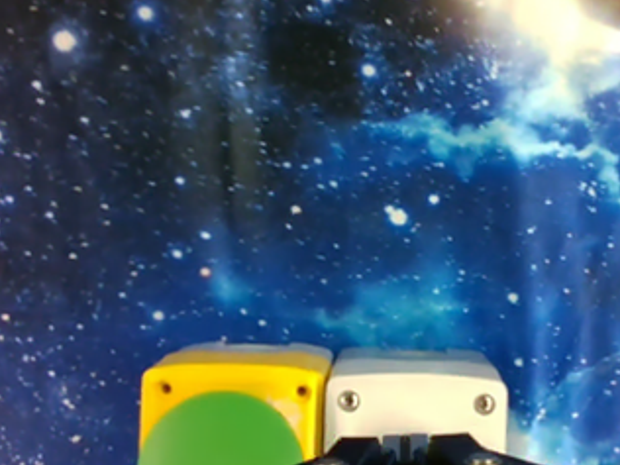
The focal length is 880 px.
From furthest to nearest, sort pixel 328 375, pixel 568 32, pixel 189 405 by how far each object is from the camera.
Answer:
pixel 568 32 > pixel 328 375 > pixel 189 405

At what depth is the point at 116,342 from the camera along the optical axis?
1.371 feet

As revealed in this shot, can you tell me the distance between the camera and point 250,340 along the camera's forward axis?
0.413 m

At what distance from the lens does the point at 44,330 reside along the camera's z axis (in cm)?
42.0

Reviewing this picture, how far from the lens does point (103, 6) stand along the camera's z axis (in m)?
0.415

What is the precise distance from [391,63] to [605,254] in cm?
13.2

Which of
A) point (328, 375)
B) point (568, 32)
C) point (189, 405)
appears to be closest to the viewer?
point (189, 405)

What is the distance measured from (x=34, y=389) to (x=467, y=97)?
238 mm

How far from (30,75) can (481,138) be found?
0.207 meters

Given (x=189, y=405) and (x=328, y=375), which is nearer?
(x=189, y=405)

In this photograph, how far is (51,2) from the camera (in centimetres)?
41.7

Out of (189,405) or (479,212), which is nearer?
(189,405)

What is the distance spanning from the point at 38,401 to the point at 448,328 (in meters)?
0.189

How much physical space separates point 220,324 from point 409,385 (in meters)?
0.112

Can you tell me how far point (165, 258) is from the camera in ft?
1.362

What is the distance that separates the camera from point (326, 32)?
0.407 m

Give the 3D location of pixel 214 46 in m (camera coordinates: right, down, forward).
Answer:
(-0.043, -0.085, 0.411)

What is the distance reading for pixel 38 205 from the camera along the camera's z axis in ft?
1.376

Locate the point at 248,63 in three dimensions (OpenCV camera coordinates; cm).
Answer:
(-2.8, -7.7, 41.0)

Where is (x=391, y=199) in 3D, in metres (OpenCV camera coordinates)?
(0.037, -0.015, 0.406)

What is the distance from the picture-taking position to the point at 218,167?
1.352ft

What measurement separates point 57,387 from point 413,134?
0.651 feet
